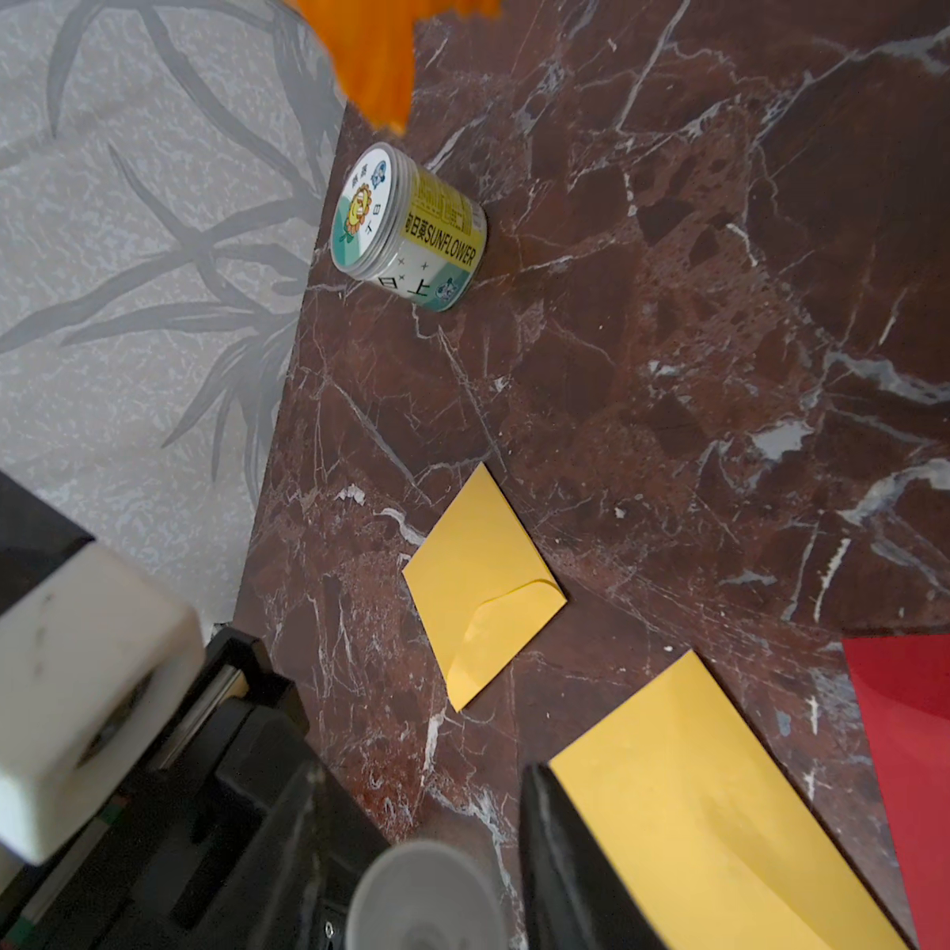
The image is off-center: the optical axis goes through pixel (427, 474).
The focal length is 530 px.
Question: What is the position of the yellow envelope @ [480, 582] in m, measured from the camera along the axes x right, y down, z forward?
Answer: (0.040, 0.062, 0.347)

